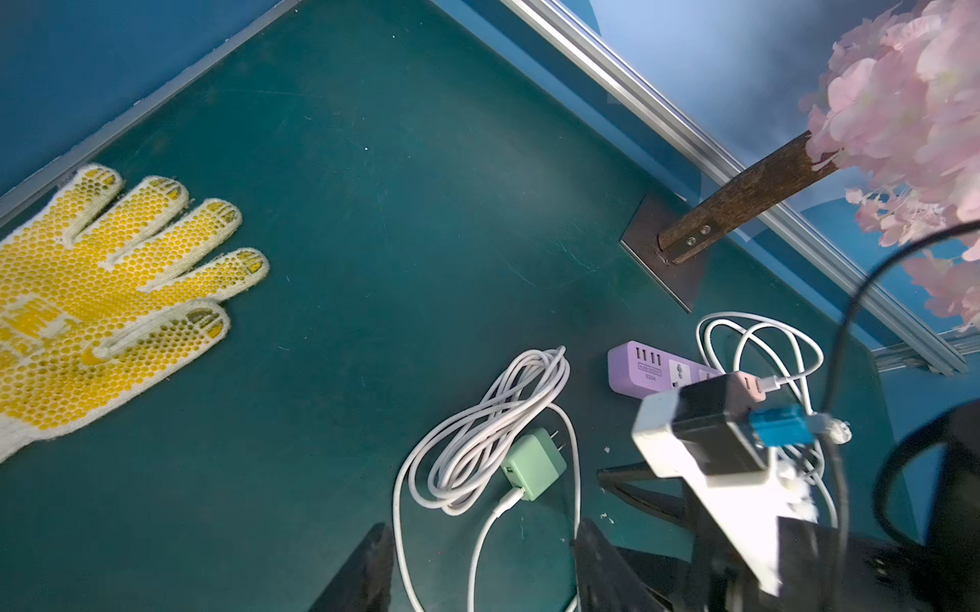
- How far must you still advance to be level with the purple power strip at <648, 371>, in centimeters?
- 24.7 cm forward.
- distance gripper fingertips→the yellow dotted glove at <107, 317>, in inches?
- It measures 10.6 in.
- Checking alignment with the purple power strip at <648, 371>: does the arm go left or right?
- Right, no doubt.
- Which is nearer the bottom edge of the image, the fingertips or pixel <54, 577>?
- Pixel <54, 577> is nearer the bottom of the image than the fingertips.
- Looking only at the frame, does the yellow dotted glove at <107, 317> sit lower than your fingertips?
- No.
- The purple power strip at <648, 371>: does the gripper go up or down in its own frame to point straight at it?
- Move the gripper down.
